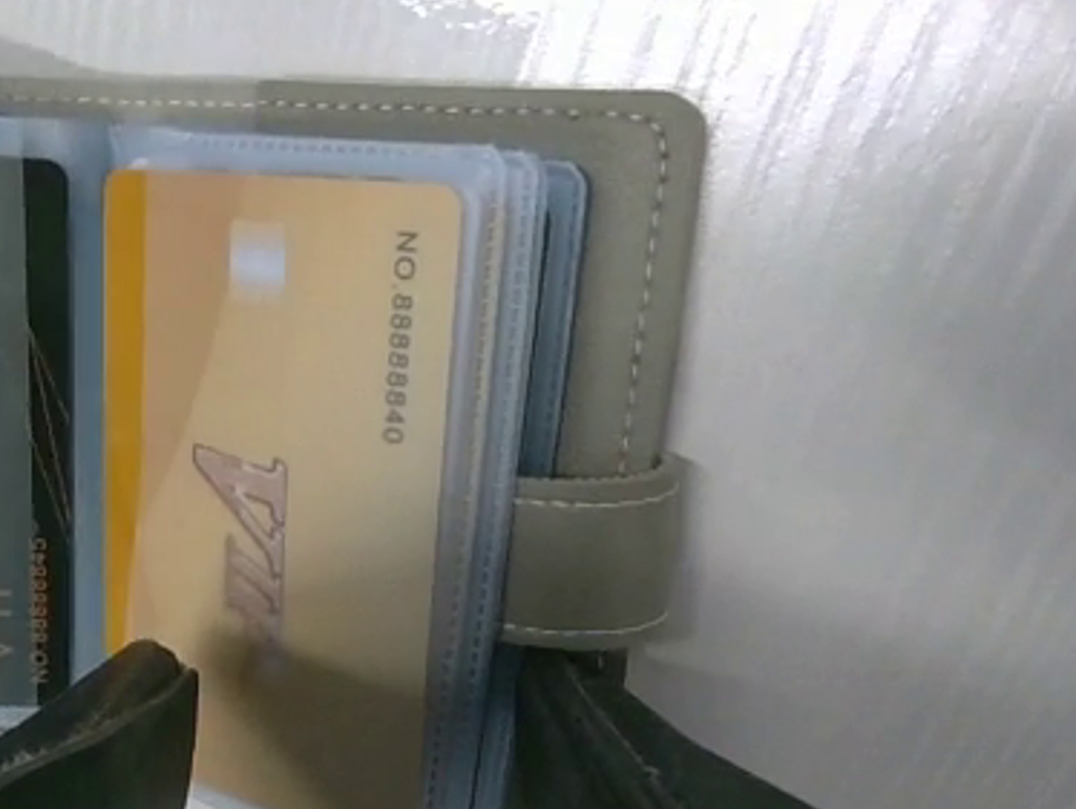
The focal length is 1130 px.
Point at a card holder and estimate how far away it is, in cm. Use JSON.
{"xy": [596, 522], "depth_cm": 13.5}
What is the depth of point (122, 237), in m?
0.147
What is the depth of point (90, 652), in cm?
17.0
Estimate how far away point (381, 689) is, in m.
0.143
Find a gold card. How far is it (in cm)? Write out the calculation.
Location: (277, 315)
Endpoints: (257, 807), (286, 177)
Size in pixels = √((286 − 257)² + (807 − 177)²) = 631 px
True size ≈ 8.3 cm
Distance = focal length × true size ÷ size in pixels = 1130 × 8.3 ÷ 631 = 14.9 cm
